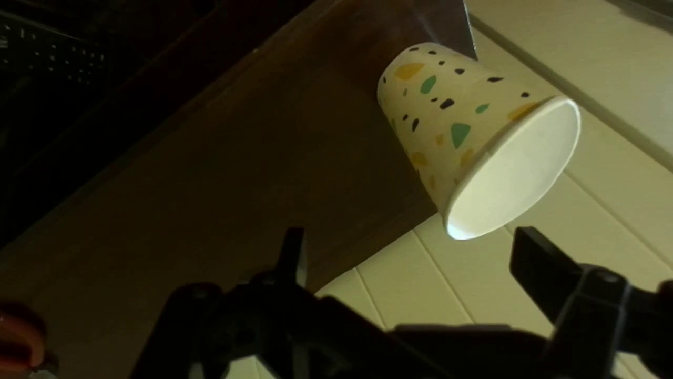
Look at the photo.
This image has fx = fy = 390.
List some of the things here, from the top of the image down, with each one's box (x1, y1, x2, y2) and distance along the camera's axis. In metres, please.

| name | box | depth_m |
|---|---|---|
| black keyboard | [0, 11, 109, 87] | 0.370 |
| spotted paper cup | [378, 43, 580, 240] | 0.198 |

